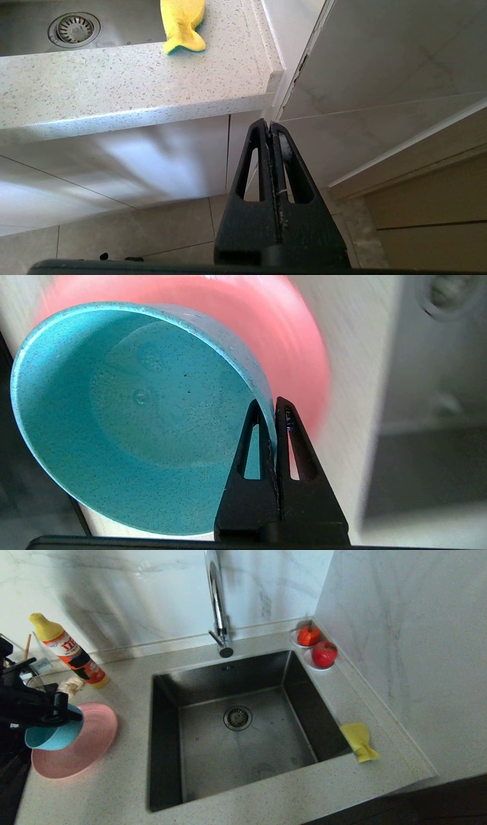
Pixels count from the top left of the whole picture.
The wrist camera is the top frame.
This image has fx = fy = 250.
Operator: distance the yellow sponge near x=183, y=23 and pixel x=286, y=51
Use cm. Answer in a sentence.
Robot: It comes to 14.5 centimetres.
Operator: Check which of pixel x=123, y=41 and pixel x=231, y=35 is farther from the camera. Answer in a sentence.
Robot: The farther one is pixel x=123, y=41.
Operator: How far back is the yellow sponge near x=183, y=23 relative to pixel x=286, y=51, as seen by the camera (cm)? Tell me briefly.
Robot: by 4.8 centimetres
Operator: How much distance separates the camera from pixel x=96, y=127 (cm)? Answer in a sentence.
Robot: Its depth is about 29.6 centimetres.
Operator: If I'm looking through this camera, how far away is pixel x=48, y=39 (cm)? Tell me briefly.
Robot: 55.1 centimetres from the camera.
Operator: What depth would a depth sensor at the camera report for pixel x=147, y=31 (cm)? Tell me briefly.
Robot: Approximately 58.1 centimetres.
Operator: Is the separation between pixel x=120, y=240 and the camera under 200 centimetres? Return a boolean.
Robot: True
